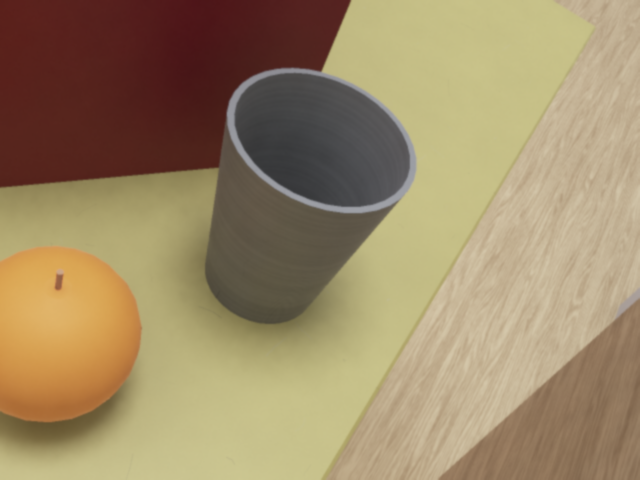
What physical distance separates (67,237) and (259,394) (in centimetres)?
12.2

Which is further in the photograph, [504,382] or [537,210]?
[537,210]

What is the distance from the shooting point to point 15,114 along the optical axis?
35.3cm

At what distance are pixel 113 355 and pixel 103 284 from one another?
28 mm

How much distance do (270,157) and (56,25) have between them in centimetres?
11.5

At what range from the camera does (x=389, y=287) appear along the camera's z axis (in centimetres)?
42.9

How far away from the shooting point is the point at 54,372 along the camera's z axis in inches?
11.07

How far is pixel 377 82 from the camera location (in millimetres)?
544

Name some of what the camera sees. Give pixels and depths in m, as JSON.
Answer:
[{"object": "cup", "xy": [313, 160], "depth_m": 0.386}]

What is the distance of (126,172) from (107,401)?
133mm

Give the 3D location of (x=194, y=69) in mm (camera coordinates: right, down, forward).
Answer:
(-61, -82, 375)

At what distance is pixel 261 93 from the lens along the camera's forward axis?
347 millimetres

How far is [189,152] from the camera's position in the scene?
1.387 ft

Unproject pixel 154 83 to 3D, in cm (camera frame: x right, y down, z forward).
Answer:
(-7.9, -7.5, 37.2)

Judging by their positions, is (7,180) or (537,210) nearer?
(7,180)

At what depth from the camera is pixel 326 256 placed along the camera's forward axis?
336 mm

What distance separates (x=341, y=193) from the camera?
387 millimetres

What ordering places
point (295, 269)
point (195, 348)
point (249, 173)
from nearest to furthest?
1. point (249, 173)
2. point (295, 269)
3. point (195, 348)
